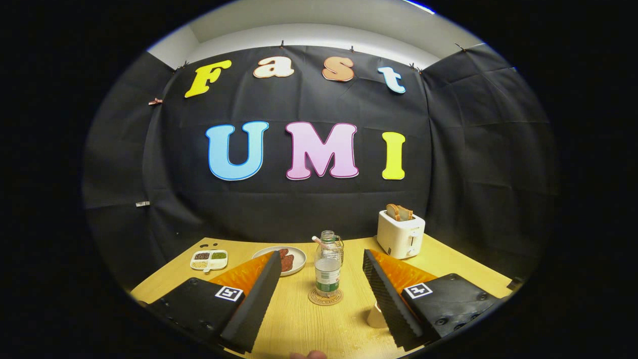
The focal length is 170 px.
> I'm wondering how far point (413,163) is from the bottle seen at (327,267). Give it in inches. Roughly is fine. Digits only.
34
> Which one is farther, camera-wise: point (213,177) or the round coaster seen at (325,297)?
point (213,177)
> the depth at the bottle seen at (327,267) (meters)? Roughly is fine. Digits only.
0.31
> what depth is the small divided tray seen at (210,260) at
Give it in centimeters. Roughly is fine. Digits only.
44
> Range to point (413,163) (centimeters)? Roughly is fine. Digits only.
88
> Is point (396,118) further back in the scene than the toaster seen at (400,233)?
yep
